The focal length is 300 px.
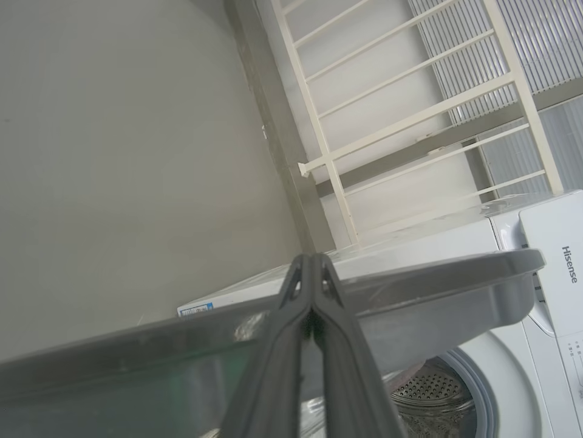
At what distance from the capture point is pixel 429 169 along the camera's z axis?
4.082 feet

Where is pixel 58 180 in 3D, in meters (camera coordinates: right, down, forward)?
(-0.482, -0.079, 0.638)

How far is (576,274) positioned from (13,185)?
3.127 feet

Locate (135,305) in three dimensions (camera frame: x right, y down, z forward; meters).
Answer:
(-0.365, 0.204, 0.707)

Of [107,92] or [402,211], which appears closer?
[107,92]

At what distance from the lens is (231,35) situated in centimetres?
158.6

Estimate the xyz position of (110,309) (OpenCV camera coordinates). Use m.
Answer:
(-0.392, 0.198, 0.651)

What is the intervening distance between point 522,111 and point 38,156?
55.55 inches

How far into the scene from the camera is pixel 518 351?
0.416m

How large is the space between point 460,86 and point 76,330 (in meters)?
1.472

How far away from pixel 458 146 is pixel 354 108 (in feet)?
1.602

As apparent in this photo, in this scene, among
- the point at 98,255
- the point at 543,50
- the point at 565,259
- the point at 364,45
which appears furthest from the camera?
the point at 364,45

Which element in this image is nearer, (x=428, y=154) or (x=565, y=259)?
(x=565, y=259)

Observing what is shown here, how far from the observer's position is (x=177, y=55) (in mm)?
1132

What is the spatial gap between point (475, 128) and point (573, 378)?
0.999m

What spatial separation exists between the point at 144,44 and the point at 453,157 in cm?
121.5

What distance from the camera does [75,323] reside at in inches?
22.97

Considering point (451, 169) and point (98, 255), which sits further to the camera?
point (451, 169)

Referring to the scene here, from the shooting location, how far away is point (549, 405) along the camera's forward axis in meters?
0.416

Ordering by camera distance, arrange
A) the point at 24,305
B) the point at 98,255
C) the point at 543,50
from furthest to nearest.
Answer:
the point at 543,50
the point at 98,255
the point at 24,305

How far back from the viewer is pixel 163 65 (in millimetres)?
1046

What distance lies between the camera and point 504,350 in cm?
42.0

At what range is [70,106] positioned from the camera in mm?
707
